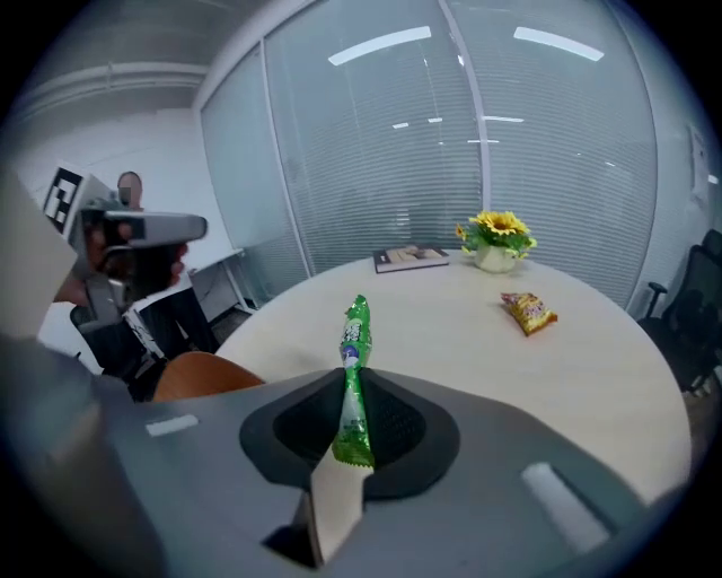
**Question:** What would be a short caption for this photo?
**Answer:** Gripper holding a packet near a round table

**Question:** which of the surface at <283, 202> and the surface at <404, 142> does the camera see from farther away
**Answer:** surface at <283, 202>

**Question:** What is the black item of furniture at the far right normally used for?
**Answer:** Sitting on

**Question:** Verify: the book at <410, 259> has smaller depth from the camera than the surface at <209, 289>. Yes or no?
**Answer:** yes

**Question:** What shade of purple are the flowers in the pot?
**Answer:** They're yellow, not purple

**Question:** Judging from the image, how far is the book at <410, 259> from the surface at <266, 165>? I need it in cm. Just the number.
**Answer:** 115

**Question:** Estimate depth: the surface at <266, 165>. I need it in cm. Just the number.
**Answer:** 93

